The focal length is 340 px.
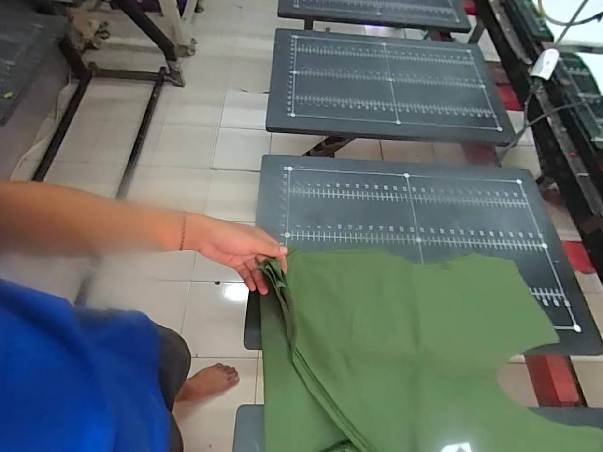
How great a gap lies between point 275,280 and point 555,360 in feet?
1.701

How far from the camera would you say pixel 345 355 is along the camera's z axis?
520 mm

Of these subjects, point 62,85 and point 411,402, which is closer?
point 411,402

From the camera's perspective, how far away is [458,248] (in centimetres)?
63.7

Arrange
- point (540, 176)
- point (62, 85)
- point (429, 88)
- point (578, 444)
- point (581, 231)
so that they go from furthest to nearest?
point (62, 85)
point (540, 176)
point (429, 88)
point (581, 231)
point (578, 444)

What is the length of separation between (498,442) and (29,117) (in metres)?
2.151

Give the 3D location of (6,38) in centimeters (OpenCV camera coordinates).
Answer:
(-69.7, -44.3, 84.3)

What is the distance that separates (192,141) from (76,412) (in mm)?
1584

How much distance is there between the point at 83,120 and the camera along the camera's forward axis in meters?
1.761

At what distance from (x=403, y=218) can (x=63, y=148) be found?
176.3 cm

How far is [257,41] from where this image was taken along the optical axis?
2.167 m

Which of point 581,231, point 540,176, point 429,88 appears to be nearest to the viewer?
point 581,231

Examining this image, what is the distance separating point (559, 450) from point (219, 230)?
0.572 meters

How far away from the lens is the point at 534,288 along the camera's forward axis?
60.1cm

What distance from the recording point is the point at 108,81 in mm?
1863

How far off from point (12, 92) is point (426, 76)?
0.963 metres

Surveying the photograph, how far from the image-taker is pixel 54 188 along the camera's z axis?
41.8cm

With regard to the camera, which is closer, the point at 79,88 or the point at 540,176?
the point at 540,176

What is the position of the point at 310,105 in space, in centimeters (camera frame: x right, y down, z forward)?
(2.4, -28.6, 82.0)

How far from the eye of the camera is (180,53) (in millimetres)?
1947

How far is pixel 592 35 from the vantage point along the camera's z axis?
3.341 feet

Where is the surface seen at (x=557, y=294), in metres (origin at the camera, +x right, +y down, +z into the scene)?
(0.456, 0.122, 0.595)

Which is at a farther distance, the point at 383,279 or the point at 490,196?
the point at 490,196
